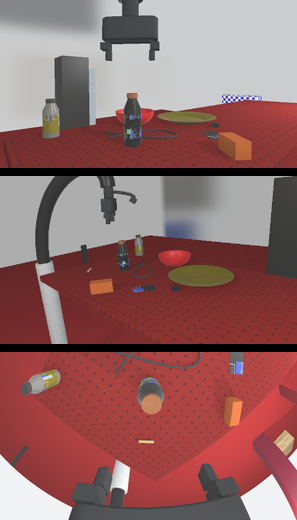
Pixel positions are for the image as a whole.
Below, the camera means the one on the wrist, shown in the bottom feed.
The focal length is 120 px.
Q1. Is the card at column 236, row 362 further back in the scene than the bottle at column 150, row 398? True or false?
A1. True

Q2. How long would a straight line from the card at column 236, row 362 to the bottle at column 150, row 398 be? (Unit: meters) Digits only.
A2. 0.297

Q3. Looking at this photo, is the spot at pixel column 194, row 486 or the spot at pixel column 67, row 401 farther from where the picture was taken?
A3. spot at pixel column 194, row 486

Q4. From this vantage point, how far off is the block at column 232, row 411? (Unit: meters) Digits only.
A4. 0.282

Q5. For this image, determine the depth of the spot at pixel column 163, row 490. (Unit: meters) Digits only.
A5. 2.112

Q6. What's the distance from my viewpoint to the spot at pixel column 56, row 428? (Unit: meters) Digits only.
A6. 1.310

Q7. What's the depth of the spot at pixel column 267, row 418 in this frame? (Unit: meters) Digits only.
A7. 1.238

